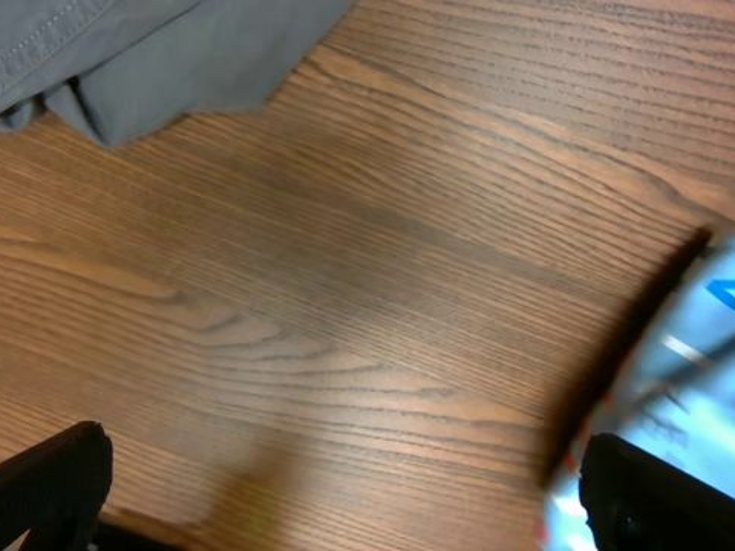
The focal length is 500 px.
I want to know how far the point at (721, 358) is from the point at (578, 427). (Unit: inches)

3.6

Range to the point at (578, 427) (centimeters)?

31.4

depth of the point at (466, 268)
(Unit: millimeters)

289

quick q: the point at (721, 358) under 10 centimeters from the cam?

no

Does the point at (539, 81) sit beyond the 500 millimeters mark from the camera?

no

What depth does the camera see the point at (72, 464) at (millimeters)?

82

